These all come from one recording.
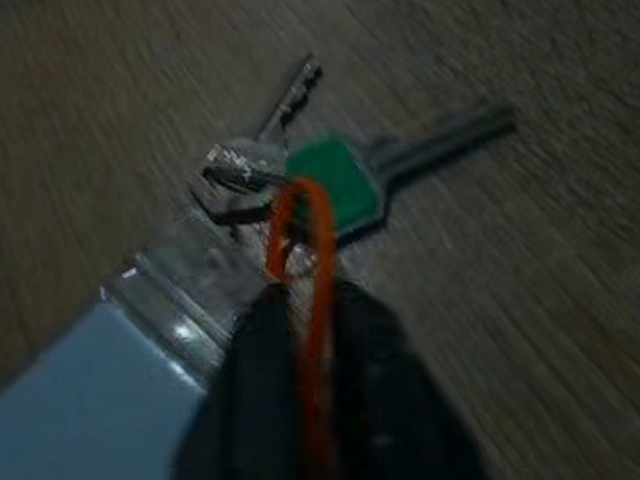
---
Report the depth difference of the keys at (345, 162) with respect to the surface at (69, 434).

The gap is 24 mm.

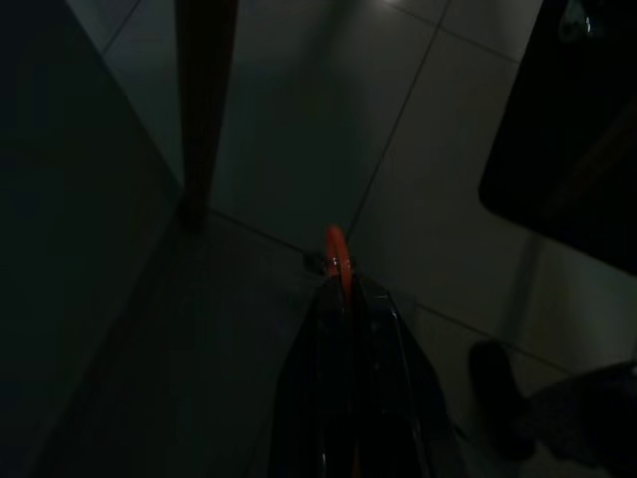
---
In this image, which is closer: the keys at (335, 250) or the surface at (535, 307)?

The keys at (335, 250), I think.

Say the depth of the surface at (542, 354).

Around 716 mm.

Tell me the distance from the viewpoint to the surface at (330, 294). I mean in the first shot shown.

The surface at (330, 294) sits about 95 mm away.

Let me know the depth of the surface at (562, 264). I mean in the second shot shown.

About 759 mm from the camera.

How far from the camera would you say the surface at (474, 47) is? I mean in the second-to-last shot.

137 mm.

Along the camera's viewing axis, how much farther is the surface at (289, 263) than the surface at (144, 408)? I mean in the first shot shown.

by 21 mm

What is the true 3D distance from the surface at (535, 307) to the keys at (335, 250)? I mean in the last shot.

I'd say 744 mm.

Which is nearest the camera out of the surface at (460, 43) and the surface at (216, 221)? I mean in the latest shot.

The surface at (216, 221) is in front.

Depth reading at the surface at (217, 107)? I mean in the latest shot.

It's roughly 410 mm from the lens.

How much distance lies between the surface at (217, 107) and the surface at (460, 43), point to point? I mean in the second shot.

About 663 mm.

